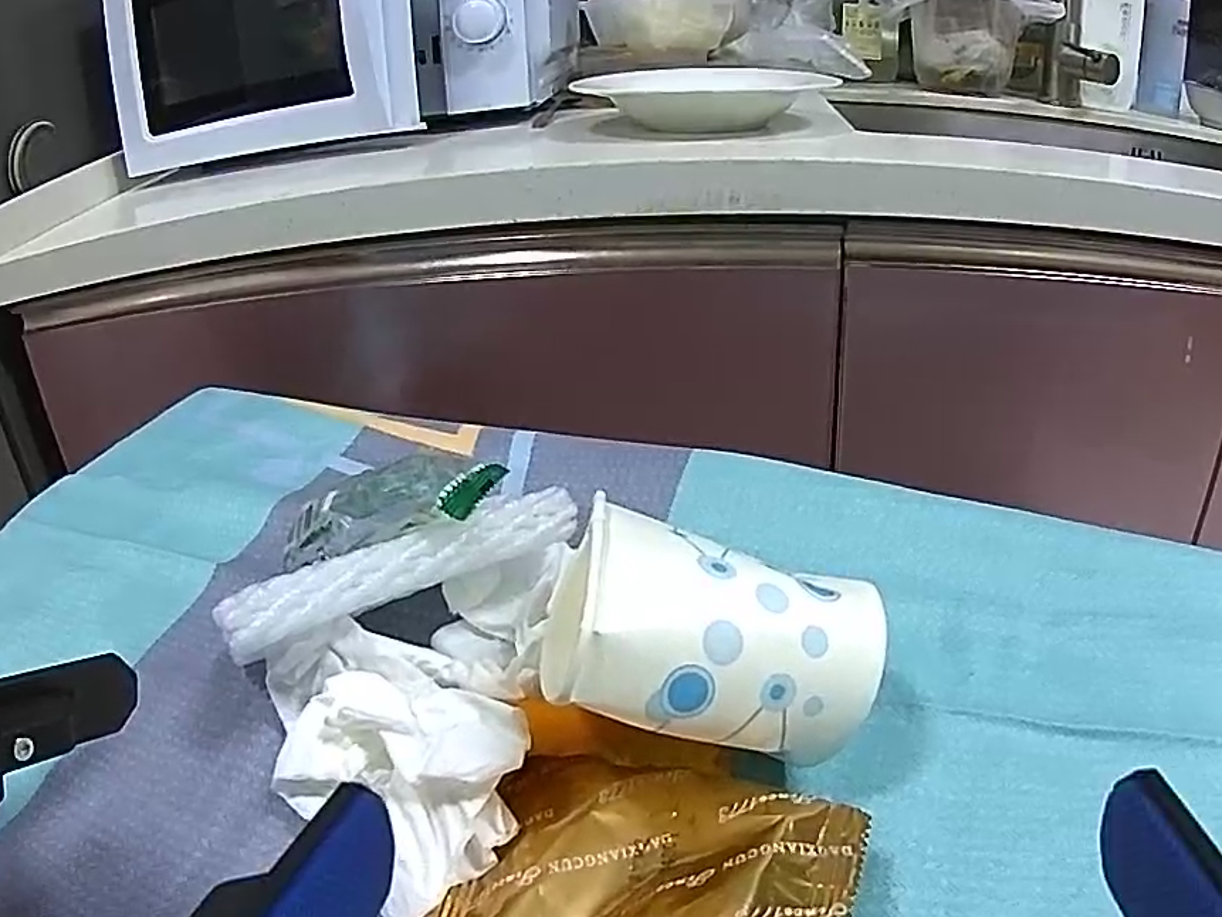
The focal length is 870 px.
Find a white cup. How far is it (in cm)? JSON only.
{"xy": [667, 632], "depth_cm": 19.0}
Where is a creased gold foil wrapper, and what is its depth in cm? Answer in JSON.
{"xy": [645, 894], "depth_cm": 19.1}
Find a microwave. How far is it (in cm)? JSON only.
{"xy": [368, 4], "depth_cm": 56.1}
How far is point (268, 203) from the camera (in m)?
0.53
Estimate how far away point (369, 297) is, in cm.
57.5
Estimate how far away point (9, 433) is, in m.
0.61
